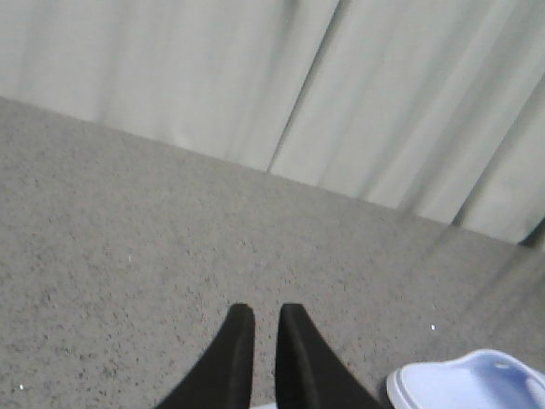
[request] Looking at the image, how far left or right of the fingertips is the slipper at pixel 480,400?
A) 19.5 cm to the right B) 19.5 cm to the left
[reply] A
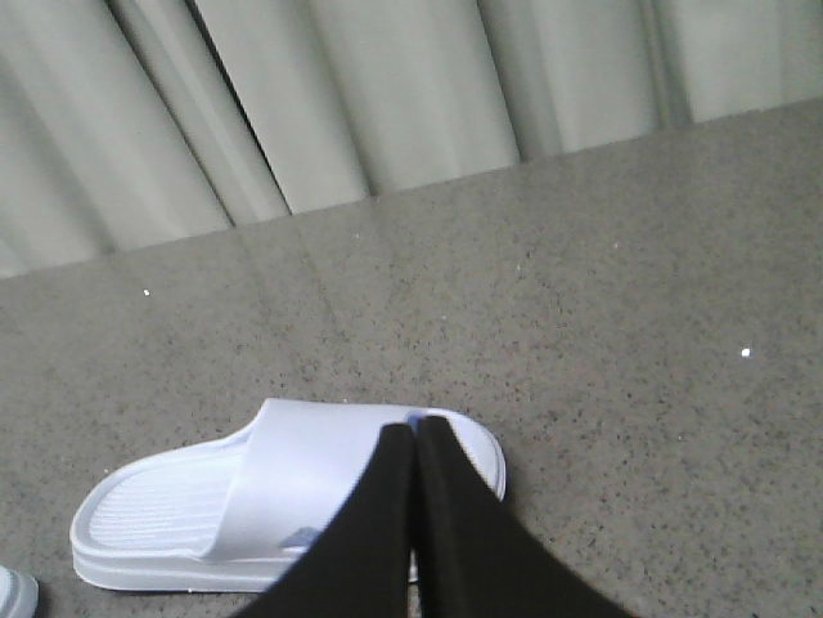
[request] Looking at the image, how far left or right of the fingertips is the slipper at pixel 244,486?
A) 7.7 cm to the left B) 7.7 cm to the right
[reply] A
